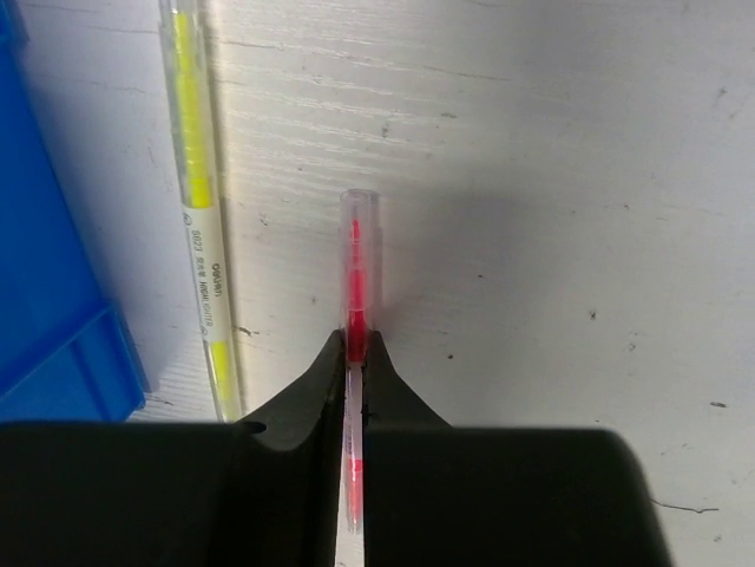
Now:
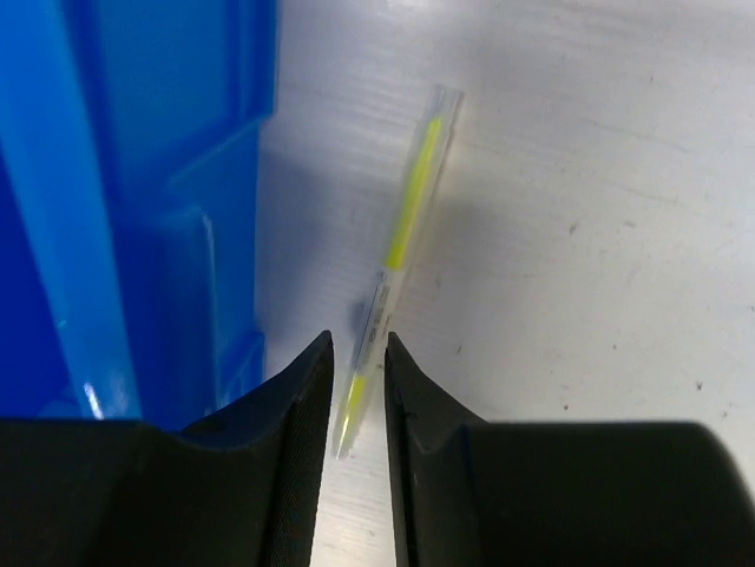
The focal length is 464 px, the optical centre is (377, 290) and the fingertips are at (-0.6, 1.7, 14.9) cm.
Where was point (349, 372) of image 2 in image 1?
[202, 338]
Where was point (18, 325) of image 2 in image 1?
out of view
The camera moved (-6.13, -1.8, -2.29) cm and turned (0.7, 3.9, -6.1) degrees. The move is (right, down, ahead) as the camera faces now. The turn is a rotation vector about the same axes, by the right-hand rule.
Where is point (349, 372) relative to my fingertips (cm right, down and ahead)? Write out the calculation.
Match in image 1: (202, 338)
Lens distortion: small
Without the rotation = (202, 338) rotated by (-0.7, -3.9, 6.1) degrees = (160, 324)
Parallax in x = 160 - 349 = -189 px
Pixels from centre = 160 - 377 = -217 px
Depth = (focal length * move right - pixels from centre * move ahead) / parallax = (464 * (-6.13) - (-217) * (-2.29)) / (-189) = (-2844.32 - 496.93) / (-189) = -3341.25 / (-189) = 17.7 cm
Right of the camera = (x - centre x) * depth / focal length = (349 - 377) * 17.7 / 464 = -1.1 cm
Down from the camera = (y - centre y) * depth / focal length = (372 - 290) * 17.7 / 464 = 3.1 cm
Offset = (right, down, depth) - fingertips = (-1.1, 3.1, 17.7) - (-0.6, 1.7, 14.9) = (-0.5, 1.4, 2.8) cm
Between the fingers? no
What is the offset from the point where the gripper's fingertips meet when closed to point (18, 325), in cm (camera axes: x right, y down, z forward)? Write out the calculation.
Match in image 1: out of view, so can't triangulate
Estimated depth: about 16.4 cm
Right of the camera: about -12.9 cm
Down from the camera: about 1.2 cm
Offset = (right, down, depth) - fingertips = (-12.9, 1.2, 16.4) - (-0.6, 1.7, 14.9) = (-12.3, -0.5, 1.5) cm
Between the fingers? no
